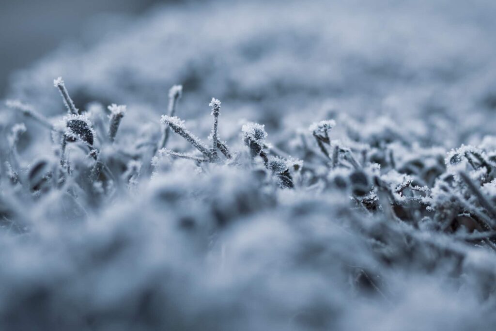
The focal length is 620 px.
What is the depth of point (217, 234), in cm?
15.2
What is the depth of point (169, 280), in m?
0.129
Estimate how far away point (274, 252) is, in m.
0.133
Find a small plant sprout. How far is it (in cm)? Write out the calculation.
Pixel: (170, 112)
Edges: (161, 149), (178, 85)
Apparent size = sqrt((178 - 161)^2 + (149 - 85)^2) = 66 px
Physical size ≈ 2.2 cm
Distance from the camera = focal length * physical size / apparent size = 620 * 2.2 / 66 = 20.7 cm
